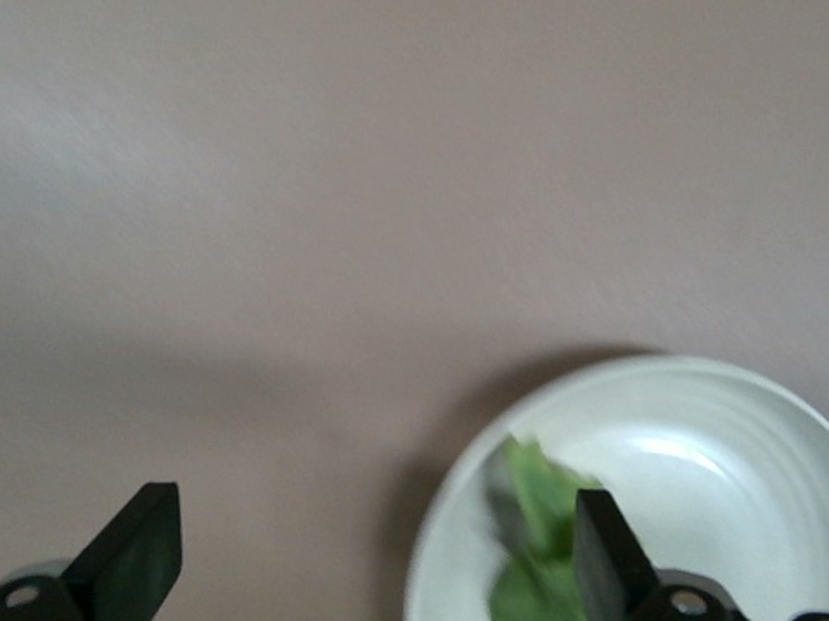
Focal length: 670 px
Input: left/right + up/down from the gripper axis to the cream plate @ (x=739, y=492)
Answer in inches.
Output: 5.7 in right; 1.7 in down.
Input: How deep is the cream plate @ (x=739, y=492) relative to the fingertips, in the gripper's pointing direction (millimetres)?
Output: Around 112 mm.
